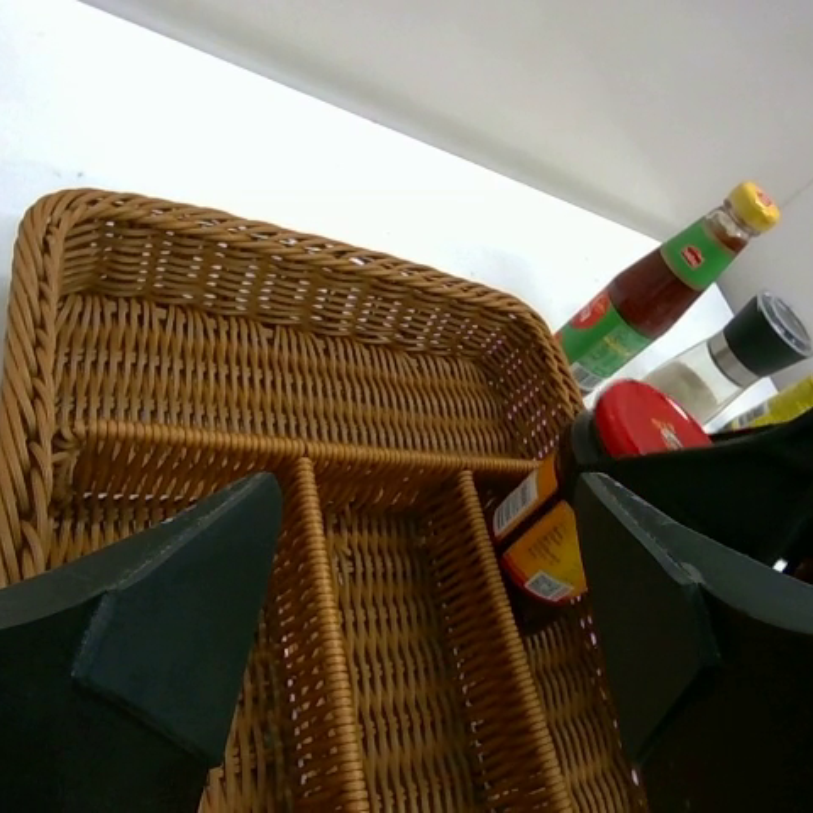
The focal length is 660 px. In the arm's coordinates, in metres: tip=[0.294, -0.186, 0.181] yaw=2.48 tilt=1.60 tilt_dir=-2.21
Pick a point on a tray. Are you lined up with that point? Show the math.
Tray: at (195, 348)
Where the gripper would land if lowered vertically: (202, 692)
Error right in the image ≈ -0.044 m
Error up in the image ≈ 0.158 m
Image right, in the arm's axes = (cos(yaw), sin(yaw)) = (cos(2.48), sin(2.48)) = (-0.789, 0.614)
Image up, in the arm's axes = (-sin(yaw), cos(yaw)) = (-0.614, -0.789)
Move = error right × image right + error up × image up = -0.044 × (-0.789, 0.614) + 0.158 × (-0.614, -0.789) = (-0.062, -0.152) m
Target = tip + move = (0.294, -0.186) + (-0.062, -0.152) = (0.232, -0.338) m
Length of the move = √((-0.062)² + (-0.152)²) = 0.164 m
Lined up (within 0.02 m)? 0.164 ≥ 0.02, so no
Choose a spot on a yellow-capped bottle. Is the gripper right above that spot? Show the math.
Yellow-capped bottle: at (647, 297)
Where the gripper would land if lowered vertically: (202, 692)
Error right in the image ≈ 0.200 m
Error up in the image ≈ 0.262 m
Image right, in the arm's axes = (cos(yaw), sin(yaw)) = (cos(2.48), sin(2.48)) = (-0.789, 0.614)
Image up, in the arm's axes = (-sin(yaw), cos(yaw)) = (-0.614, -0.789)
Move = error right × image right + error up × image up = 0.200 × (-0.789, 0.614) + 0.262 × (-0.614, -0.789) = (-0.319, -0.084) m
Target = tip + move = (0.294, -0.186) + (-0.319, -0.084) = (-0.025, -0.270) m
Length of the move = √((-0.319)² + (-0.084)²) = 0.330 m
Lined up (within 0.02 m)? 0.330 ≥ 0.02, so no
